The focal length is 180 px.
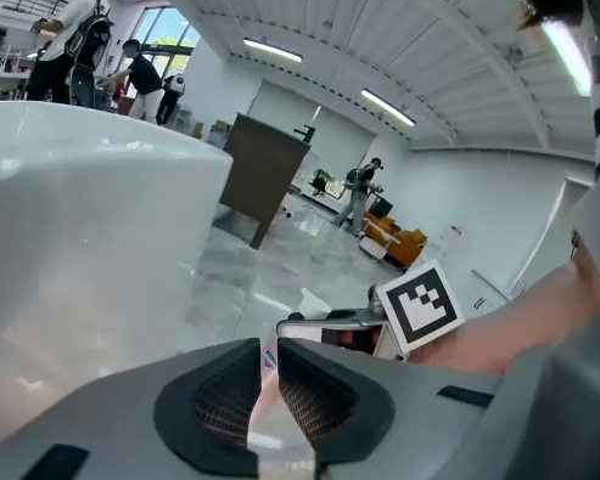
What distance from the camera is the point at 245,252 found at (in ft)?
3.690

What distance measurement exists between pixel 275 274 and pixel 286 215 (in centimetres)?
143.2

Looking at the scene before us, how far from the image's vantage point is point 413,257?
10.046ft

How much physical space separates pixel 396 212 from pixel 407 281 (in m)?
4.781

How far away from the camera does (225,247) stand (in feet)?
3.462

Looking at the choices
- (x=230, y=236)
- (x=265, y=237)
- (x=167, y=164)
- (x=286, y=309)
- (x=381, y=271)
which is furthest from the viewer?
(x=381, y=271)

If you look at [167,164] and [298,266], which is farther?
[298,266]

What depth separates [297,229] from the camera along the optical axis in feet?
7.044

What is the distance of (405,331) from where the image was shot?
14.8 centimetres

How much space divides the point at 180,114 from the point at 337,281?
17.252 feet

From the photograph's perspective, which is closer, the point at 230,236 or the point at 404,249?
the point at 230,236

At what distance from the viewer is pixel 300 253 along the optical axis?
1554mm

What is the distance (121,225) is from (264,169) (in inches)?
41.35

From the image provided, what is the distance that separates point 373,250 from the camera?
2.811m

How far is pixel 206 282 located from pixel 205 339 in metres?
0.287

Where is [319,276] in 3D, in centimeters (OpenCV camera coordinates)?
(14.9, 27.2, 137.1)

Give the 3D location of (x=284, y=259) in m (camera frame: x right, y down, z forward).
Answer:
(-0.112, 0.140, 1.317)

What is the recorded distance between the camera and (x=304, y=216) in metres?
2.898

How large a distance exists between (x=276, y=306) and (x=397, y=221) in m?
4.139

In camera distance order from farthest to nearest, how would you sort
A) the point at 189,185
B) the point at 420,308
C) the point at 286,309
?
the point at 286,309 → the point at 420,308 → the point at 189,185

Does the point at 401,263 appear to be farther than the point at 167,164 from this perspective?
Yes

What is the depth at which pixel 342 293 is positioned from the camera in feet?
4.356

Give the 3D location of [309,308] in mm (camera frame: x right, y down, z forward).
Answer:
(15, 91, 240)
